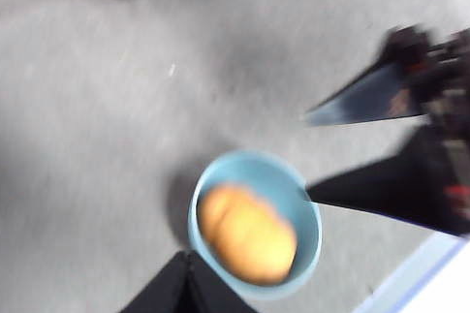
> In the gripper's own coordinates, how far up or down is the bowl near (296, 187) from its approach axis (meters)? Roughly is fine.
0.08 m down
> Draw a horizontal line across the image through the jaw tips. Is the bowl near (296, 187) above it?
Yes
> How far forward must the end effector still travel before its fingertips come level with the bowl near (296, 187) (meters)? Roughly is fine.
0.26 m
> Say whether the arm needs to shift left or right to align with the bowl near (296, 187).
Right
